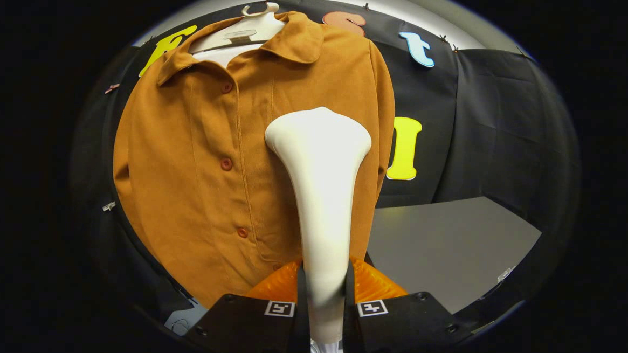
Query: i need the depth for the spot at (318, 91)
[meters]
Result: 0.178 m.
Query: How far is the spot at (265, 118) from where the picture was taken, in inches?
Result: 7.0 in.
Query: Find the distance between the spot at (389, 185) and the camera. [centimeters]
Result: 74.2 cm.
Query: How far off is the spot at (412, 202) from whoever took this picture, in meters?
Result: 0.818 m.
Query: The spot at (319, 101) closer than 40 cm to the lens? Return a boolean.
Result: True
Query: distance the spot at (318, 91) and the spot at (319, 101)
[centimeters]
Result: 1.4 cm.
